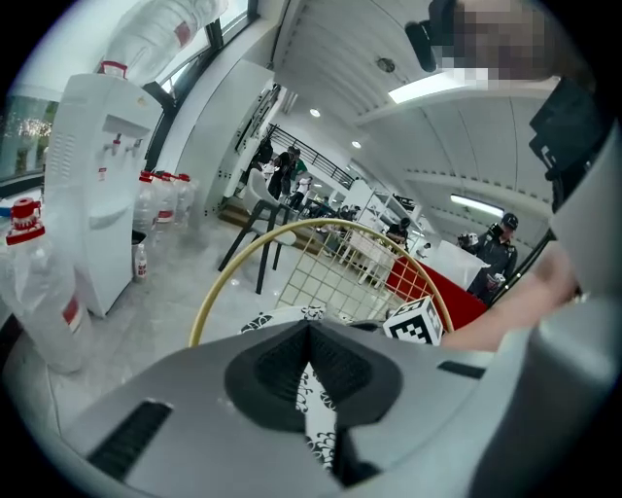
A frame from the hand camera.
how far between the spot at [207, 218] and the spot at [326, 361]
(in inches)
Best guess: 78.1 inches.
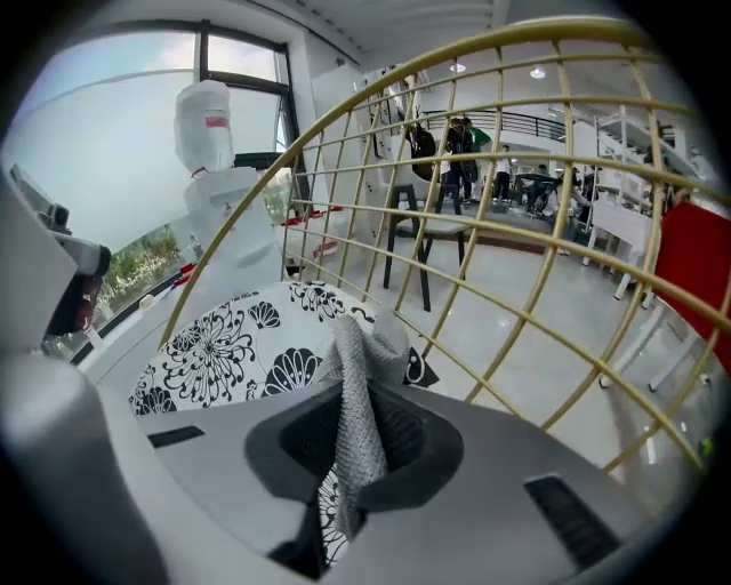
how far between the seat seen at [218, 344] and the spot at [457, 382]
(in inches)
Best guess: 28.0 inches.
